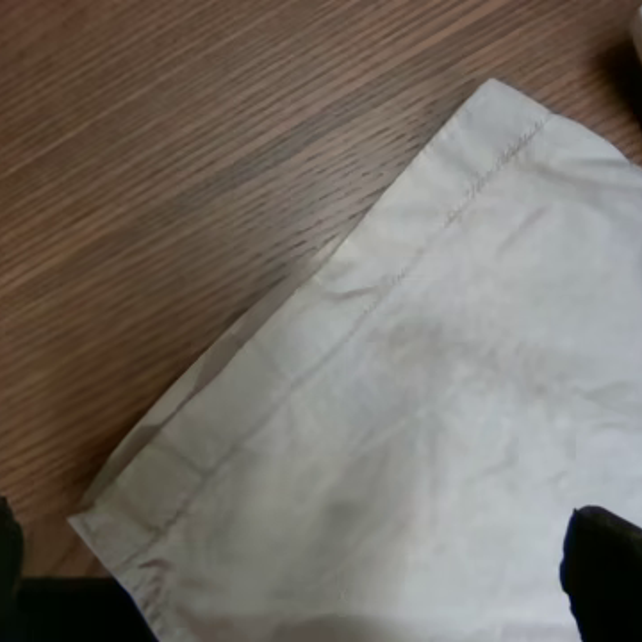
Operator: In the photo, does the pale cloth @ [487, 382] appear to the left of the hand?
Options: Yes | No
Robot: No
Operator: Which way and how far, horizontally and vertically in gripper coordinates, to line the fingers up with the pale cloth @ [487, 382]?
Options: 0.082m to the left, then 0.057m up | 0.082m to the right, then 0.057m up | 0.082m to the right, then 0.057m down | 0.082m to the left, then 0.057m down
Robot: 0.082m to the right, then 0.057m down
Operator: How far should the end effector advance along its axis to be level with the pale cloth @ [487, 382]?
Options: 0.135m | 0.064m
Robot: 0.135m
